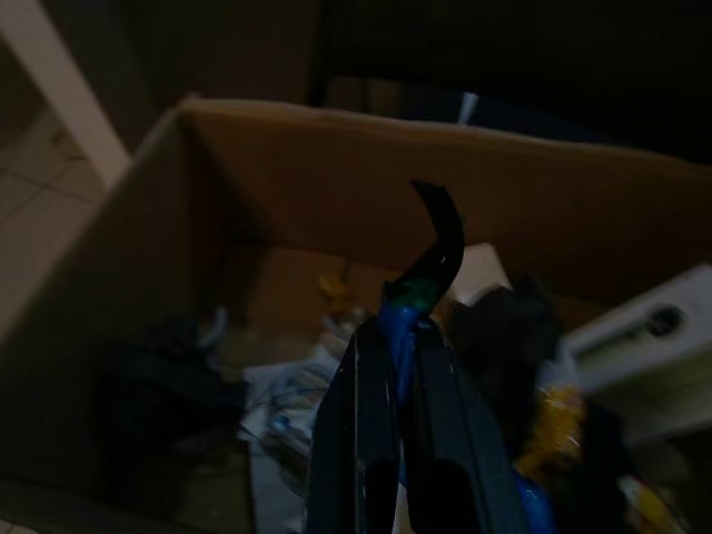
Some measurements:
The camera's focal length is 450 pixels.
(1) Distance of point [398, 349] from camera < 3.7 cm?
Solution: No.
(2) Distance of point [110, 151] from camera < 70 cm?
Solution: No.
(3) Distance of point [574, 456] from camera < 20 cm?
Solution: No.
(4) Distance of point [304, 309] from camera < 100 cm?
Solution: Yes.
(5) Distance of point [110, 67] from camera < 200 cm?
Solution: Yes.
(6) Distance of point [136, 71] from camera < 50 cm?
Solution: No.
